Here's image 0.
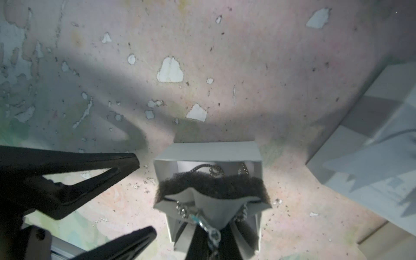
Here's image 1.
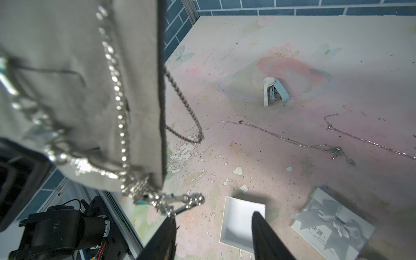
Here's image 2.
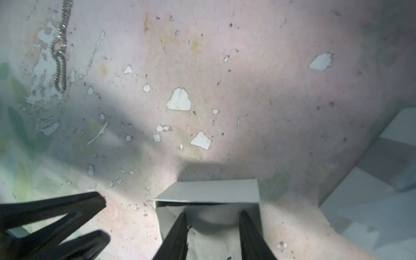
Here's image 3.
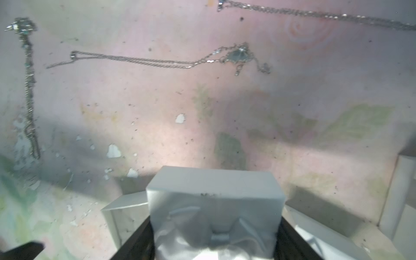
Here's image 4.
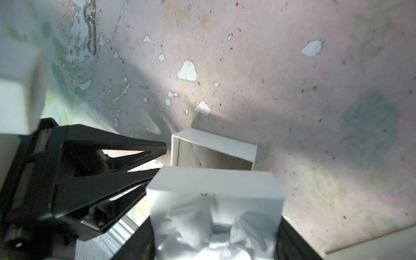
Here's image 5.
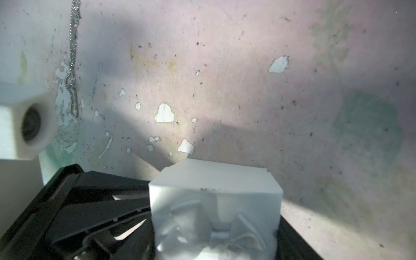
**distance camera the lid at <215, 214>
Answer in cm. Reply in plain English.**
Maybe 7.4 cm.

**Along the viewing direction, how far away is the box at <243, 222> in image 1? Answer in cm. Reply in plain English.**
Around 27.5 cm.

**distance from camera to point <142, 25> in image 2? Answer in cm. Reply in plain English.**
It's about 12.1 cm away.

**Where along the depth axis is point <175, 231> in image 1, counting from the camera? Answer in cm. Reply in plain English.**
9.5 cm, roughly.

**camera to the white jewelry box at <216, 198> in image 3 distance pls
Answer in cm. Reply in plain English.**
About 7.0 cm.

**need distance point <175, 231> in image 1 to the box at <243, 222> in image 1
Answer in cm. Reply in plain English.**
Straight line: 22.1 cm.

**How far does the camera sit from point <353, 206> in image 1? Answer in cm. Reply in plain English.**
Looks like 23.3 cm.

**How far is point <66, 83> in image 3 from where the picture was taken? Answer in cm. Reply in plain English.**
It's about 18.5 cm away.

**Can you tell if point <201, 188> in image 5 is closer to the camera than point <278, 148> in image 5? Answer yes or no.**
Yes.

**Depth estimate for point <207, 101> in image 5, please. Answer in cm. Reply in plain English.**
Around 12.2 cm.

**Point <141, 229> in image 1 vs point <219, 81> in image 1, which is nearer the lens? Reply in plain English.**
Point <141, 229> in image 1, I think.

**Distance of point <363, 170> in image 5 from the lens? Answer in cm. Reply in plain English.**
9.2 cm, roughly.

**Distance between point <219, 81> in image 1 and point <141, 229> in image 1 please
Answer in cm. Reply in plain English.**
It comes to 42.5 cm.

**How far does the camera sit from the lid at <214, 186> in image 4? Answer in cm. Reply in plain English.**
That's 7.2 cm.

